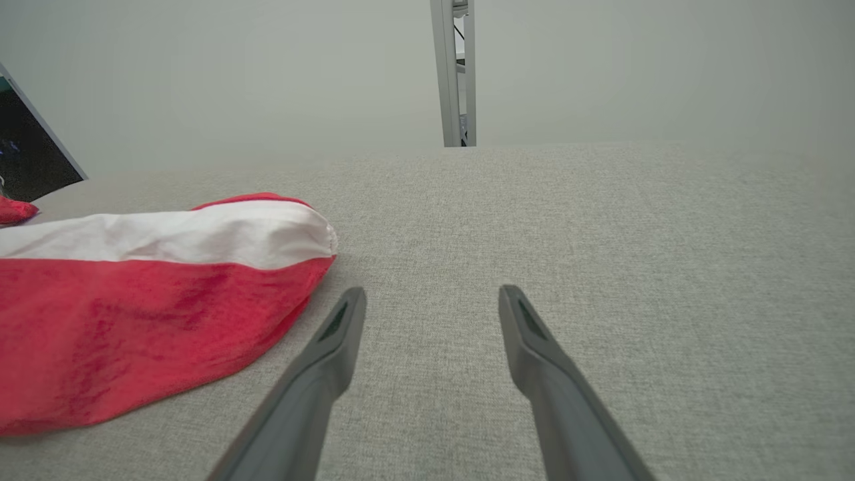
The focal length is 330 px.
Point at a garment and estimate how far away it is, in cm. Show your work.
Location: (152, 298)
Opposite edges: (150, 213), (176, 392)
Apparent size = sqrt((176 - 150)**2 + (392 - 213)**2) = 181 px
Real size ~ 9.1 cm
Depth = focal length * real size / apparent size = 330 * 9.1 / 181 = 16.6 cm
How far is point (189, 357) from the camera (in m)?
0.162
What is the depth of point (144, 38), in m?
0.603
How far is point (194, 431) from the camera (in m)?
0.149
